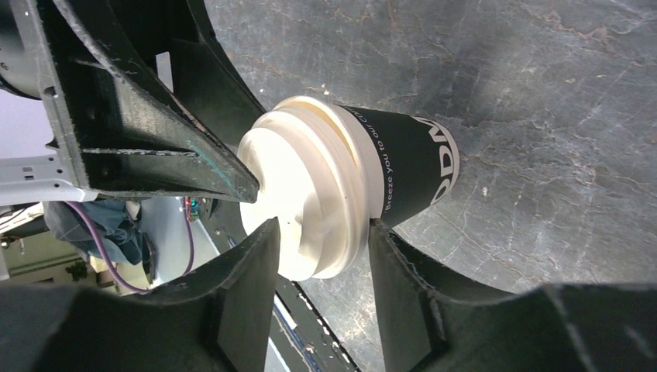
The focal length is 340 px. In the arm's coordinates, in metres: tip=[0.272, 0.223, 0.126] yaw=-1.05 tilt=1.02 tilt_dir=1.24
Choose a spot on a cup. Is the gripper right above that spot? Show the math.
Cup: pixel (349, 164)
Where the gripper would land: (323, 224)
Offset right in the picture ~ 0.011 m
Offset up in the picture ~ 0.028 m
Picture right, in the arm's axes = (cos(yaw), sin(yaw)) = (cos(-1.05), sin(-1.05)) = (0.498, -0.867)
Picture up, in the arm's axes = (-sin(yaw), cos(yaw)) = (0.867, 0.498)
Move = offset right * picture right + offset up * picture up = 0.011 * (0.498, -0.867) + 0.028 * (0.867, 0.498) = (0.030, 0.004) m
Goal = tip + move = (0.272, 0.223) + (0.030, 0.004) = (0.302, 0.227) m
Length of the move = sqrt(0.030**2 + 0.004**2) = 0.030 m
Lined up (within 0.02 m)? 0.030 >= 0.02, so no
